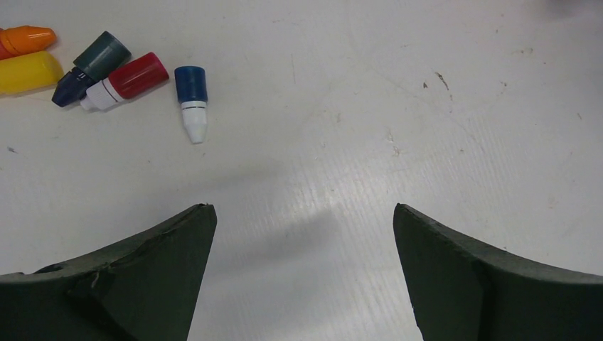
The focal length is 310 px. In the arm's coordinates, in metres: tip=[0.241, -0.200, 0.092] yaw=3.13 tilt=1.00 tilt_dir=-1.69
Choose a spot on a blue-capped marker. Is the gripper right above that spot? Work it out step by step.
Blue-capped marker: at (189, 74)
Going straight down, the gripper lands at: (287, 211)
Gap right in the picture ~ -0.069 m
Gap up in the picture ~ 0.091 m
Picture right, in the arm's axes = (cos(yaw), sin(yaw)) = (cos(3.13), sin(3.13)) = (-1.000, 0.012)
Picture up, in the arm's axes = (-sin(yaw), cos(yaw)) = (-0.012, -1.000)
Move = gap right * picture right + gap up * picture up = -0.069 * (-1.000, 0.012) + 0.091 * (-0.012, -1.000) = (0.068, -0.092) m
Target = tip + move = (0.241, -0.200) + (0.068, -0.092) = (0.309, -0.292) m
Length of the move = sqrt(0.068**2 + (-0.092)**2) = 0.114 m
Lined up (within 0.02 m)? 0.114 >= 0.02, so no
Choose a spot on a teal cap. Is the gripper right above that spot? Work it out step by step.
Teal cap: at (105, 55)
Going straight down, the gripper lands at: (287, 211)
Gap right in the picture ~ -0.125 m
Gap up in the picture ~ 0.104 m
Picture right, in the arm's axes = (cos(yaw), sin(yaw)) = (cos(3.13), sin(3.13)) = (-1.000, 0.012)
Picture up, in the arm's axes = (-sin(yaw), cos(yaw)) = (-0.012, -1.000)
Move = gap right * picture right + gap up * picture up = -0.125 * (-1.000, 0.012) + 0.104 * (-0.012, -1.000) = (0.124, -0.105) m
Target = tip + move = (0.241, -0.200) + (0.124, -0.105) = (0.365, -0.305) m
Length of the move = sqrt(0.124**2 + (-0.105)**2) = 0.162 m
Lined up (within 0.02 m)? 0.162 >= 0.02, so no
